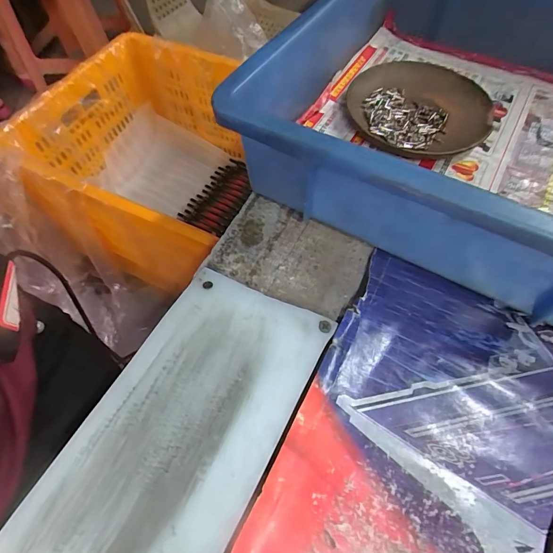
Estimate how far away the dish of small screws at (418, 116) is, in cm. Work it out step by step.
Edges: (344, 107), (493, 107)
Actual size ~ 12.6 cm
Size in pixels = 493 - 344 = 149 px
Focal length ~ 370 px
Distance = focal length * actual size / size in pixels = 370 * 12.6 / 149 = 31.3 cm
